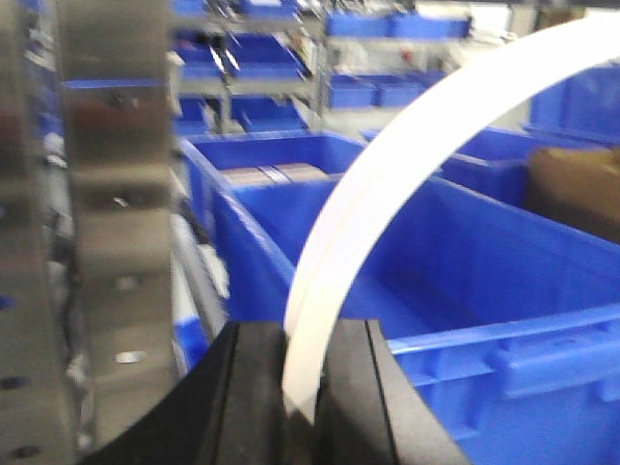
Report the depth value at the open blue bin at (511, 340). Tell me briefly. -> 13.9 inches from the camera.
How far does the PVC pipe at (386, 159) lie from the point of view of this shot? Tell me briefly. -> Maybe 3.6 inches.
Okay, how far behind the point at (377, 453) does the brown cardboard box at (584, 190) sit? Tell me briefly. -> That's about 24.6 inches.
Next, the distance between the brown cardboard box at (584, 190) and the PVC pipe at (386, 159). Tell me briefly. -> Approximately 27.5 inches.
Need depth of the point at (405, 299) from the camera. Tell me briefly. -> The depth is 28.9 inches.
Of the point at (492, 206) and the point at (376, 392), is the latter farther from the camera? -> no
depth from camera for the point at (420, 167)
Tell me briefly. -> About 3.6 inches.
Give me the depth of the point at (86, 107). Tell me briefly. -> The camera is 9.5 inches from the point at (86, 107).
